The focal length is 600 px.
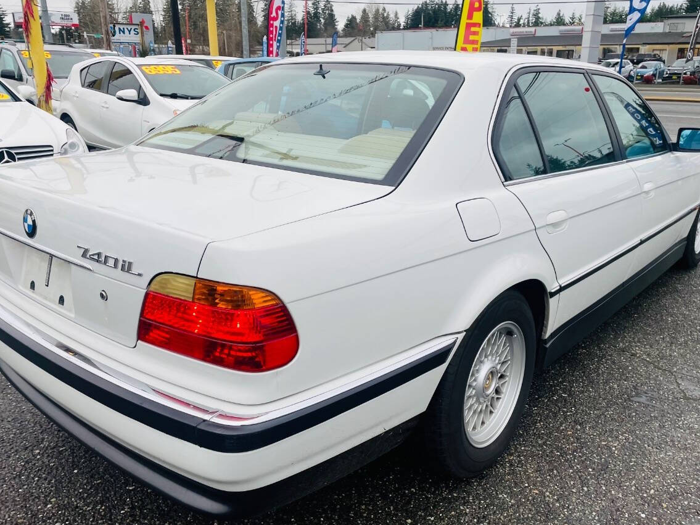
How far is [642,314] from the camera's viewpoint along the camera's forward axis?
4012 millimetres

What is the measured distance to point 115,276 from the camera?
169 centimetres

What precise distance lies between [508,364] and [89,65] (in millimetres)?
8889

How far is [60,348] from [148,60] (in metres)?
7.89

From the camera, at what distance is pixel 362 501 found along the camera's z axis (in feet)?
7.37

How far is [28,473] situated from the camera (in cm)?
236

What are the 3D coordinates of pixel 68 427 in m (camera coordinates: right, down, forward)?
(-0.89, 0.52, 1.91)

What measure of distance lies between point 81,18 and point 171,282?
269 feet

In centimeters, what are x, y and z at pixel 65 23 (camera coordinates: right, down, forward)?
(-3006, -2532, 6398)

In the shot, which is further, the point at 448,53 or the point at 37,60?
the point at 37,60

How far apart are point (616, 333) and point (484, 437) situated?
1785 millimetres

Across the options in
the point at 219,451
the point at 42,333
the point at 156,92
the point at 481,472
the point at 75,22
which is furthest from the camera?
the point at 75,22

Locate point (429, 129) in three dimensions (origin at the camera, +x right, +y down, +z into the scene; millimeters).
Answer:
(281, -469, 2110)

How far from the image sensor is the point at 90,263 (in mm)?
1754

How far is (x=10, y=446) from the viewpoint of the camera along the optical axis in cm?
253

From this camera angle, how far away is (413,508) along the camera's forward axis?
2.21 m

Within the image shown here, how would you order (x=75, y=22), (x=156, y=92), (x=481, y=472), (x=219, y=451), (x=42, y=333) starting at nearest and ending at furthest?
(x=219, y=451)
(x=42, y=333)
(x=481, y=472)
(x=156, y=92)
(x=75, y=22)

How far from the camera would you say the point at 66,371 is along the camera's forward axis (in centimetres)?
180

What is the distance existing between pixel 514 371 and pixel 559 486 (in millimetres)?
467

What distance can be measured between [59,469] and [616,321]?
10.8 feet

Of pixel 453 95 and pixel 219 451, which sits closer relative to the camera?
pixel 219 451

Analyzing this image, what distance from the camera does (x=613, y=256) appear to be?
2.99m

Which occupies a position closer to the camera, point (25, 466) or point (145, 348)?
point (145, 348)
